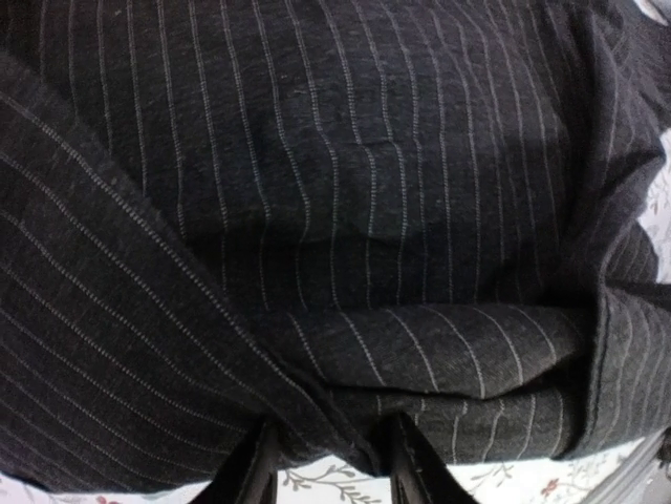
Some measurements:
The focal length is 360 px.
(1) Estimate the distance between the camera and point (240, 218). Answer in m. Just the number.
Solution: 0.110
(2) Estimate the camera's range to the shirt @ (346, 210). Answer in m. Just the number. Answer "missing" if you can't see it.
Solution: 0.116
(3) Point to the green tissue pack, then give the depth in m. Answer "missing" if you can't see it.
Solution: missing
(4) Compute the depth of point (219, 326) in camera coordinates. Answer in m. Just the number.
Solution: 0.084
